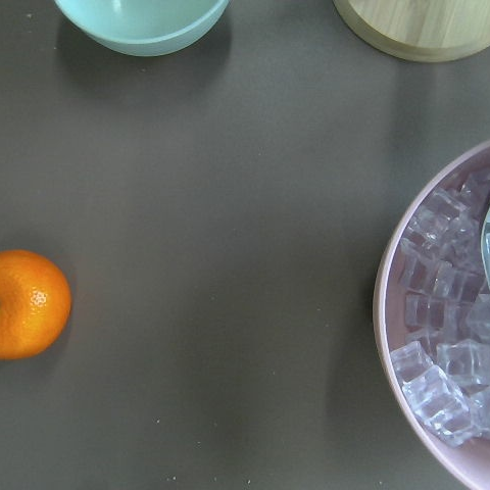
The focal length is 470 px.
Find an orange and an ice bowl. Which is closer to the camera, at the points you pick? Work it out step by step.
Orange: at (10, 301), depth ~ 29.6 cm
Ice bowl: at (480, 464), depth ~ 26.2 cm
Depths: 26.2 < 29.6
Closer to the camera: ice bowl
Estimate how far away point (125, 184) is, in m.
0.354
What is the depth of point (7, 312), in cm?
29.4
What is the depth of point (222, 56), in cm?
36.2
